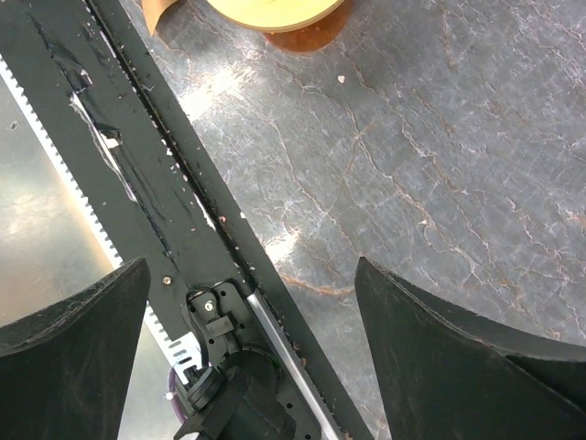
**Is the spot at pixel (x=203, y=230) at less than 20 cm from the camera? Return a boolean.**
false

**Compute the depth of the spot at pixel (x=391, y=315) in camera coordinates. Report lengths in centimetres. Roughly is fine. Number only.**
11

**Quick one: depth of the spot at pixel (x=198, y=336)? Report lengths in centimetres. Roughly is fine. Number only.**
42

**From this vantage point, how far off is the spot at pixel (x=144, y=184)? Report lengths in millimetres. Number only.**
412

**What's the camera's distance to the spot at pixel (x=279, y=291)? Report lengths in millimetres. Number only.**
420

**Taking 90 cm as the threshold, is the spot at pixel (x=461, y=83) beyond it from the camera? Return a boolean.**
false

